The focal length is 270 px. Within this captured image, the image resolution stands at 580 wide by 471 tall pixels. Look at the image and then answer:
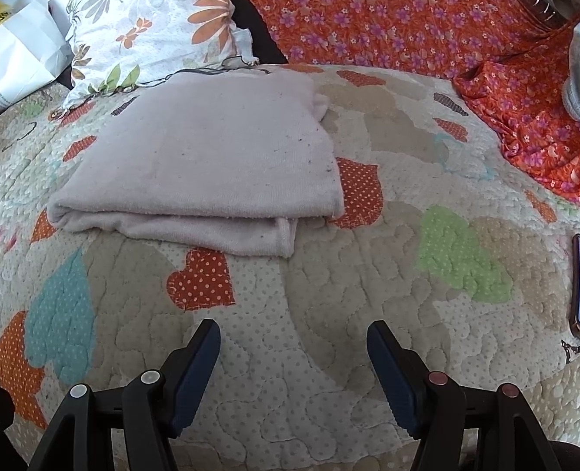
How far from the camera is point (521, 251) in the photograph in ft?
0.579

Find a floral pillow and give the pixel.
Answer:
[150, 24]

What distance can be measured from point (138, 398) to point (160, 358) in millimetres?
61

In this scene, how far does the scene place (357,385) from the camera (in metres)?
0.112

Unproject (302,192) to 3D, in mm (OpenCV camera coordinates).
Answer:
(7, -26, 161)

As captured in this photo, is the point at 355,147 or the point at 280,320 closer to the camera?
the point at 280,320

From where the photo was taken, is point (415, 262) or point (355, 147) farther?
point (355, 147)

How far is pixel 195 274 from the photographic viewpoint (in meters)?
0.150

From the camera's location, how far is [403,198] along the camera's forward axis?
0.210m

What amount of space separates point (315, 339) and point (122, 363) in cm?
10.7

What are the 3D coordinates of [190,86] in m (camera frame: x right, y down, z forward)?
(-0.120, -0.182, 0.272)

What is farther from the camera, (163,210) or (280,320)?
(163,210)

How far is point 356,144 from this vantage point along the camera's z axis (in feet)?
0.877

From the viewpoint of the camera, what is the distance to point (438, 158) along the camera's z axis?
0.871ft

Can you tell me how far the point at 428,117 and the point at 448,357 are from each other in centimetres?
34.7

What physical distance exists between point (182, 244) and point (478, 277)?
207 millimetres

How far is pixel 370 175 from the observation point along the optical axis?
0.229 meters

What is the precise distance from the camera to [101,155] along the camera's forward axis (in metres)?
0.185
